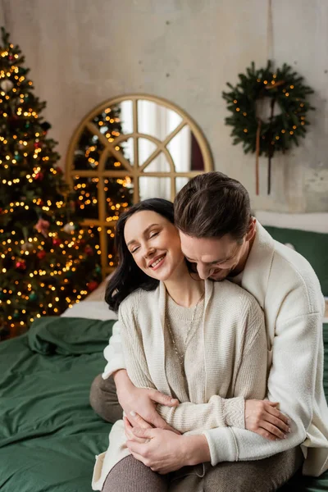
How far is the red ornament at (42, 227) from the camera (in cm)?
318.2
